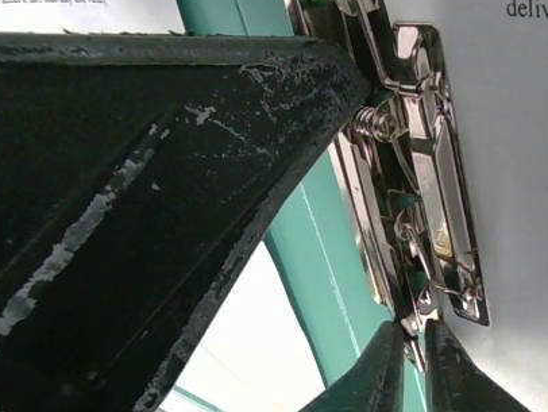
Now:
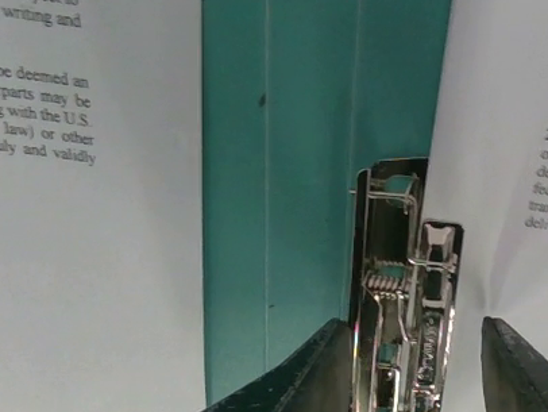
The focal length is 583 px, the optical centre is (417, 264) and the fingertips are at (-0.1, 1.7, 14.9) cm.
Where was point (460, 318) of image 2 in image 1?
[471, 160]
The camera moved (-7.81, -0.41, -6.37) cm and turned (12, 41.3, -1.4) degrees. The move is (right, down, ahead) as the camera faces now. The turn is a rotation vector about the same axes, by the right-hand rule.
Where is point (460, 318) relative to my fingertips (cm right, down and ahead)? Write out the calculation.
In image 1: (471, 160)
Lens distortion: small
Without the rotation = (471, 160) rotated by (-12, -41.3, 1.4) degrees = (-4, 275)
Parallax in x = -4 - 460 = -464 px
Pixels from centre = -4 - 417 = -421 px
Depth = (focal length * move right - pixels from centre * move ahead) / parallax = (583 * (-7.81) - (-421) * (-6.37)) / (-464) = (-4553.23 - 2681.77) / (-464) = -7235 / (-464) = 15.6 cm
Right of the camera = (x - centre x) * depth / focal length = (460 - 417) * 15.6 / 583 = 1.2 cm
Down from the camera = (y - centre y) * depth / focal length = (318 - 264) * 15.6 / 583 = 1.4 cm
Offset = (right, down, depth) - fingertips = (1.2, 1.4, 15.6) - (-0.1, 1.7, 14.9) = (1.3, -0.3, 0.7) cm
Would closing now pinch that exact spot? maybe
